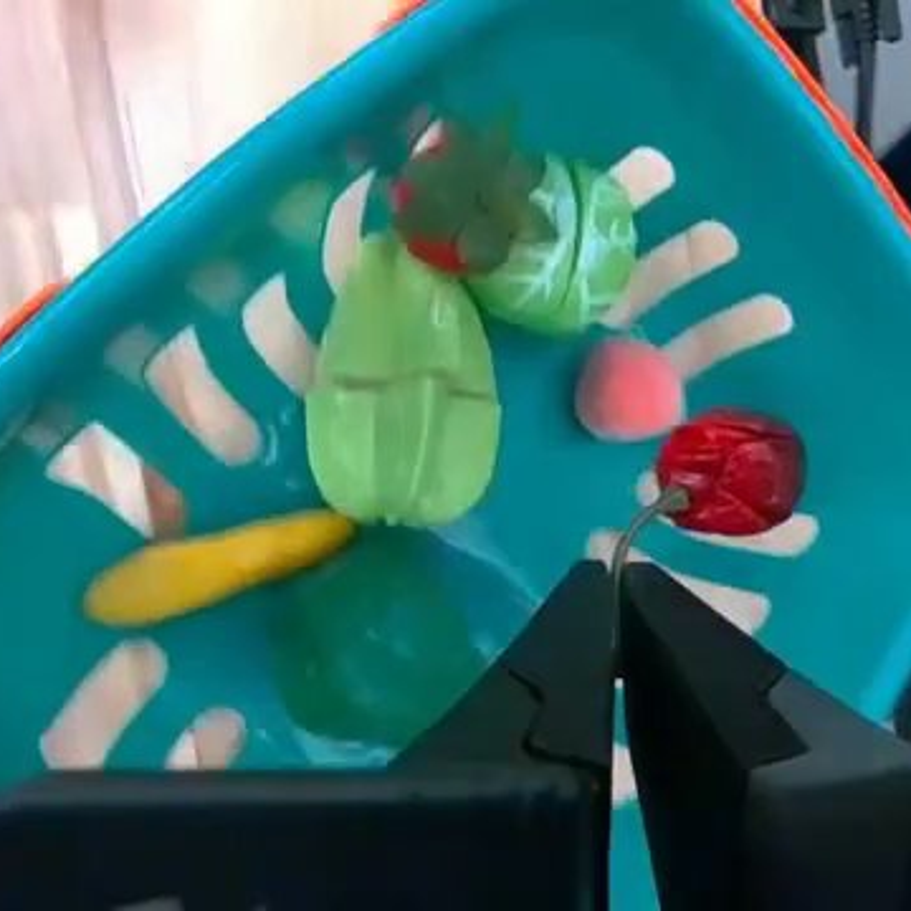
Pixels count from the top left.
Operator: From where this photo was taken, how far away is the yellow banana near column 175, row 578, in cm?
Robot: About 20.2 centimeters from the camera.
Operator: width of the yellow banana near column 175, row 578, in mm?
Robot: Maybe 16 millimeters.
